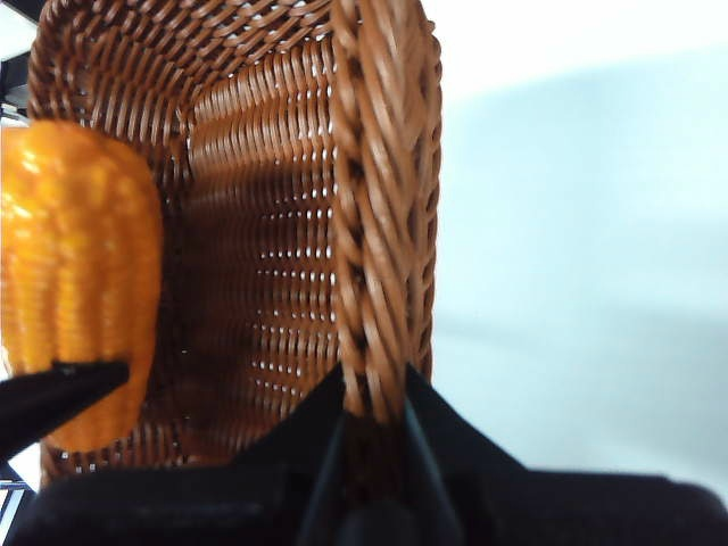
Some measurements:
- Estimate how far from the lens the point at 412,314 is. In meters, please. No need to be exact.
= 0.12
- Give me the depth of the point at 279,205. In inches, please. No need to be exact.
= 8
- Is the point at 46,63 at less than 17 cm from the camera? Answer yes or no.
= no
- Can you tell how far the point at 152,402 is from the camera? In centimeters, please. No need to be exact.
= 25
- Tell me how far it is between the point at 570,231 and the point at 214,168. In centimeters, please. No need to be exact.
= 21
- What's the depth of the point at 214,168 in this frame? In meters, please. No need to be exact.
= 0.24
